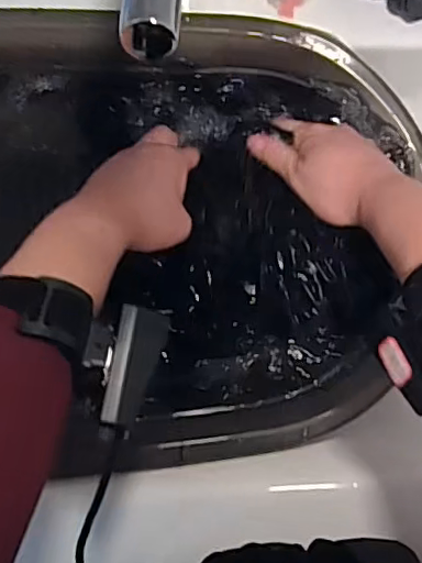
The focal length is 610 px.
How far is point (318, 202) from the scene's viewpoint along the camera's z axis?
16.67 inches

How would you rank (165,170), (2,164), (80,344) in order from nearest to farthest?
(80,344) < (165,170) < (2,164)

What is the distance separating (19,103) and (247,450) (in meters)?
0.319

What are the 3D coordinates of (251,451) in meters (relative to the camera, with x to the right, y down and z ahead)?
(0.030, 0.126, 0.463)

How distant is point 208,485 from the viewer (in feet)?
1.463

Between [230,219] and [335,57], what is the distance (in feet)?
0.490

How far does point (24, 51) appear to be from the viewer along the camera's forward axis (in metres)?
0.472

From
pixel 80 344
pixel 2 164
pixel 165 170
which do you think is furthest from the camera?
pixel 2 164

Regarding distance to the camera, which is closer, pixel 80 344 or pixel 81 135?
pixel 80 344

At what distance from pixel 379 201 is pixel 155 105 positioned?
0.207 meters

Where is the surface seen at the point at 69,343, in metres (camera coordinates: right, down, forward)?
(-0.070, 0.031, 0.314)

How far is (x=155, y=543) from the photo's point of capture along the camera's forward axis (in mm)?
413

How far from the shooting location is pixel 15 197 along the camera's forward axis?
46.3 centimetres

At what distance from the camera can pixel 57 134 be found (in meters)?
0.479

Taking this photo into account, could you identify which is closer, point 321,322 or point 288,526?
point 288,526

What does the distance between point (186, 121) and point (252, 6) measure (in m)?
0.103

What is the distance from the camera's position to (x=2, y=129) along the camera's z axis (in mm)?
480

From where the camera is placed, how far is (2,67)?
18.85 inches

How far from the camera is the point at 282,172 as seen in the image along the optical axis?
1.454ft

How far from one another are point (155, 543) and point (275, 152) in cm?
28.1

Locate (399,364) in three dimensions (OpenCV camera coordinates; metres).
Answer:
(0.112, 0.049, 0.363)

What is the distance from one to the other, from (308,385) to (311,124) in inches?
7.92

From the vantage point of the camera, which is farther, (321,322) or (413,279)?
(321,322)
